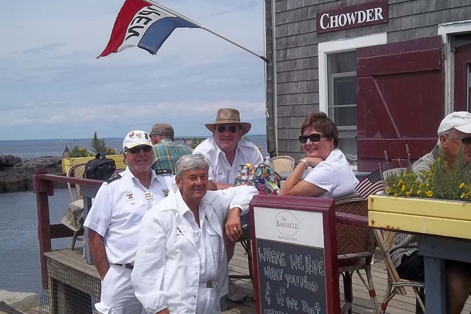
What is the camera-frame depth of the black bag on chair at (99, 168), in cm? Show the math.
Opposite edges: (84, 167), (115, 167)
Physical size across the line of sight ≈ 29.8 cm
Apparent size = 115 - 84 = 31 px
Focal length ≈ 620 px
Depth = focal length × physical size / apparent size = 620 × 29.8 / 31 = 596.0 cm
